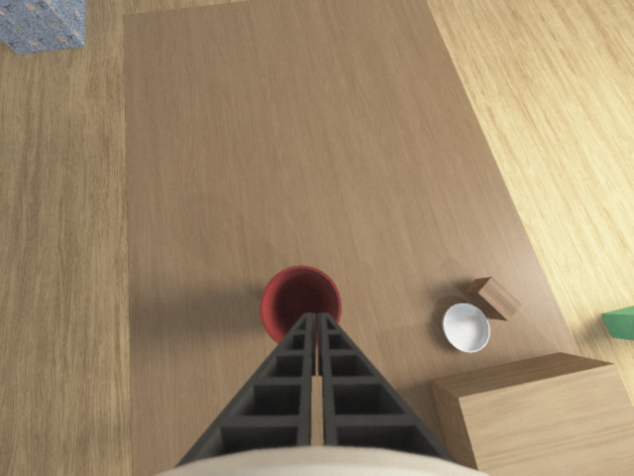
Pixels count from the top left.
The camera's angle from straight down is 14 degrees.
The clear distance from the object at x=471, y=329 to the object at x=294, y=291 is 165 mm.
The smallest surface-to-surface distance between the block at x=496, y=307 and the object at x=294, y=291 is 200 mm.
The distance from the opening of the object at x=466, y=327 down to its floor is 8 mm.
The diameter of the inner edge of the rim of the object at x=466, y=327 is 62 mm.
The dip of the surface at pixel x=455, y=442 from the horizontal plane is 90 degrees.
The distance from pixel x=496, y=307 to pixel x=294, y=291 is 271 mm.
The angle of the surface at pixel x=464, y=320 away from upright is 90 degrees.
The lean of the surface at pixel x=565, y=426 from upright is 90 degrees.
